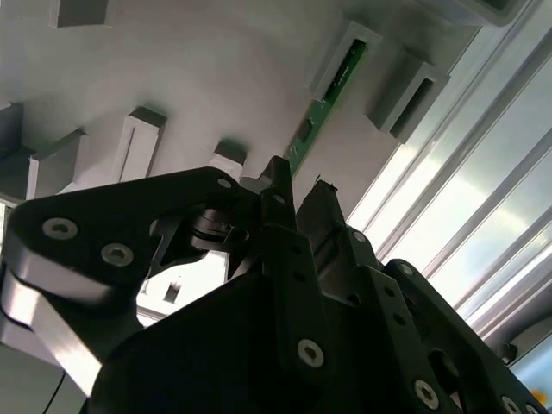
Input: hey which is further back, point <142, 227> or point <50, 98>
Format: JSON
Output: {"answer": "point <50, 98>"}
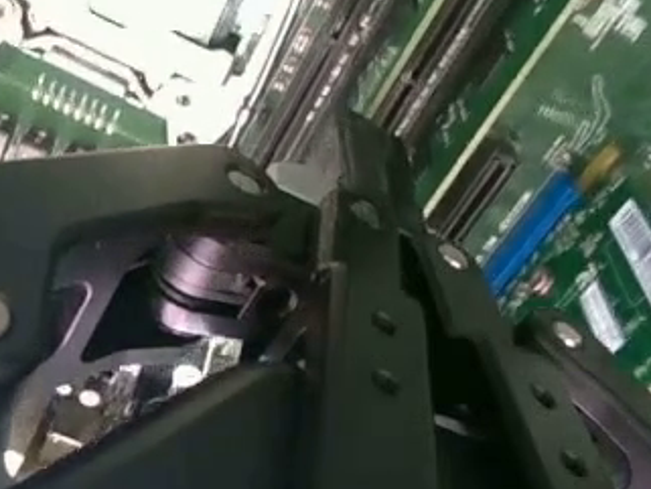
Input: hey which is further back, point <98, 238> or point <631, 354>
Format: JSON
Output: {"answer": "point <631, 354>"}
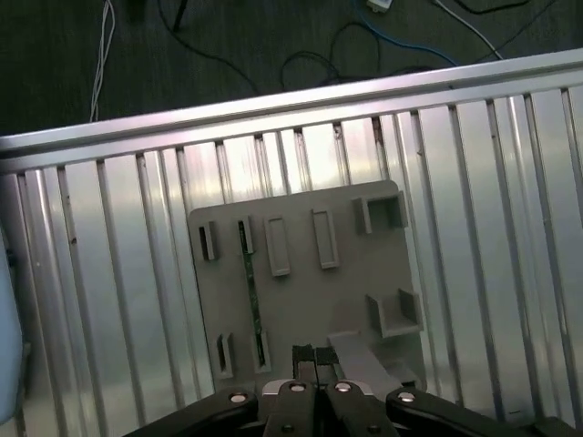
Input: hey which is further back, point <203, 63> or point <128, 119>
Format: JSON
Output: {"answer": "point <203, 63>"}
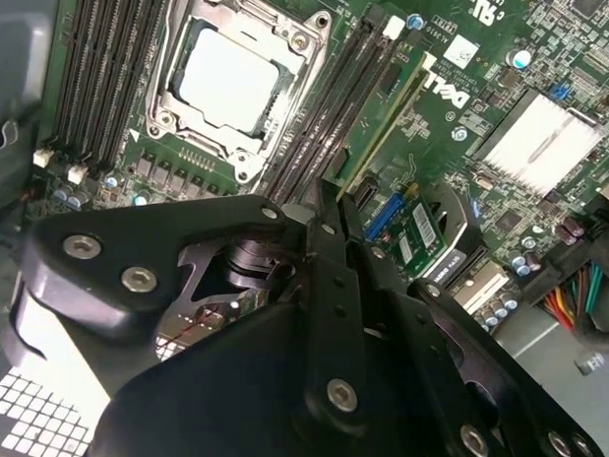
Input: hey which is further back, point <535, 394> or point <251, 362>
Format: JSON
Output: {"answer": "point <535, 394>"}
